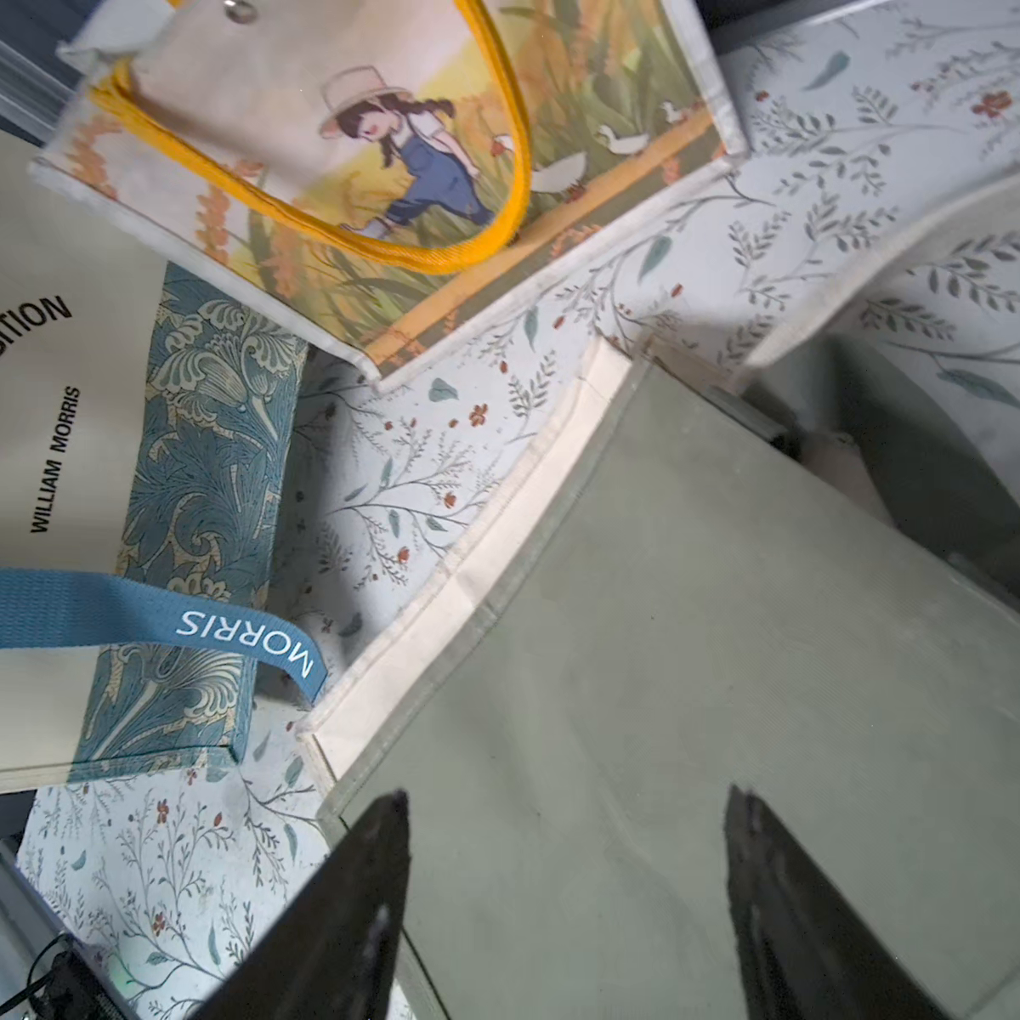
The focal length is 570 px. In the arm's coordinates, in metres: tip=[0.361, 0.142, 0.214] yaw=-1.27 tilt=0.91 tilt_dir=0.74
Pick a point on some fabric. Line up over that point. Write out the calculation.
Fabric: at (695, 646)
Going straight down, the gripper lands at: (762, 765)
Gap right in the image ≈ -0.023 m
Gap up in the image ≈ 0.042 m
Image right, in the arm's axes = (cos(yaw), sin(yaw)) = (cos(-1.27), sin(-1.27)) = (0.296, -0.955)
Image up, in the arm's axes = (-sin(yaw), cos(yaw)) = (0.955, 0.296)
Move = gap right * image right + gap up * image up = -0.023 * (0.296, -0.955) + 0.042 * (0.955, 0.296) = (0.033, 0.034) m
Target = tip + move = (0.361, 0.142) + (0.033, 0.034) = (0.394, 0.176) m
Length of the move = sqrt(0.033^2 + 0.034^2) = 0.047 m
Lined up before moving (within 0.02 m)? 0.047 >= 0.02, so no
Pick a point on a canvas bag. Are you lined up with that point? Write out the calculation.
Canvas bag: at (633, 133)
Going straight down, the gripper lands at: (762, 765)
Gap right in the image ≈ -0.040 m
Gap up in the image ≈ 0.315 m
Image right, in the arm's axes = (cos(yaw), sin(yaw)) = (cos(-1.27), sin(-1.27)) = (0.296, -0.955)
Image up, in the arm's axes = (-sin(yaw), cos(yaw)) = (0.955, 0.296)
Move = gap right * image right + gap up * image up = -0.040 * (0.296, -0.955) + 0.315 * (0.955, 0.296) = (0.289, 0.131) m
Target = tip + move = (0.361, 0.142) + (0.289, 0.131) = (0.650, 0.273) m
Length of the move = sqrt(0.289^2 + 0.131^2) = 0.317 m
Lined up (within 0.02 m)? 0.317 >= 0.02, so no
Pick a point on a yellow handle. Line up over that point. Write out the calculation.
Yellow handle: at (112, 93)
Going straight down, the gripper lands at: (762, 765)
Gap right in the image ≈ -0.225 m
Gap up in the image ≈ 0.266 m
Image right, in the arm's axes = (cos(yaw), sin(yaw)) = (cos(-1.27), sin(-1.27)) = (0.296, -0.955)
Image up, in the arm's axes = (-sin(yaw), cos(yaw)) = (0.955, 0.296)
Move = gap right * image right + gap up * image up = -0.225 * (0.296, -0.955) + 0.266 * (0.955, 0.296) = (0.187, 0.294) m
Target = tip + move = (0.361, 0.142) + (0.187, 0.294) = (0.548, 0.436) m
Length of the move = sqrt(0.187^2 + 0.294^2) = 0.348 m
Lined up before moving (within 0.02 m)? 0.348 >= 0.02, so no
